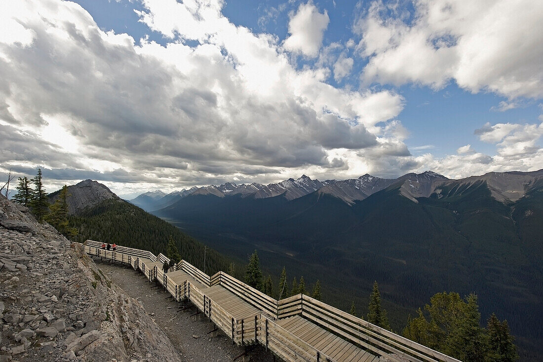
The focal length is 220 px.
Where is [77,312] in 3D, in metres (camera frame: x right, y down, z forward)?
(-6.89, 4.68, 7.68)

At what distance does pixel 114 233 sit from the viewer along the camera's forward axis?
57875mm

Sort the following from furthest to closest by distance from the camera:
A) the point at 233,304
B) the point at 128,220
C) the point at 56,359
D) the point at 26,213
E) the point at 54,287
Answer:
1. the point at 128,220
2. the point at 26,213
3. the point at 233,304
4. the point at 54,287
5. the point at 56,359

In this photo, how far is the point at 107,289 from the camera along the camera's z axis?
35.2ft

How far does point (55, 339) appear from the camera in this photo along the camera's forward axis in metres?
6.51

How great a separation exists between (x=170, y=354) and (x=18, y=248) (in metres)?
8.59

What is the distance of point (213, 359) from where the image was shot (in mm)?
10383

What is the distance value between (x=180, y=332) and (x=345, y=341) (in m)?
9.11

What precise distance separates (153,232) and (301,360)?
79.1 metres

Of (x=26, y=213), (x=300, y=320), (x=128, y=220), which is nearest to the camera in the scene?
(x=300, y=320)

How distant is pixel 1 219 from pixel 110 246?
19676 millimetres

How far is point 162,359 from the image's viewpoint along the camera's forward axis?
27.5ft

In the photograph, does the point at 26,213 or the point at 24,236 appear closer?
the point at 24,236

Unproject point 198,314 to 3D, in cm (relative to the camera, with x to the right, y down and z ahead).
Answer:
(-469, 858, 1394)

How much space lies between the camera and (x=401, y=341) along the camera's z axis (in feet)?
27.0

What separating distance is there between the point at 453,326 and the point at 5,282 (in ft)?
89.3

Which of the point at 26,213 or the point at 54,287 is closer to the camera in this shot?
the point at 54,287

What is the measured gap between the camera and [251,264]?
3622 centimetres

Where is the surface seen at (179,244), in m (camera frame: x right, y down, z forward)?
(-32.31, 22.26, 75.88)

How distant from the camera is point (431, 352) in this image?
7.46 meters

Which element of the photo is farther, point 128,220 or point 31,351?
point 128,220

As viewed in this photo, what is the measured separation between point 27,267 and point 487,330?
2742 cm

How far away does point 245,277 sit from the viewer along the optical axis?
120 feet
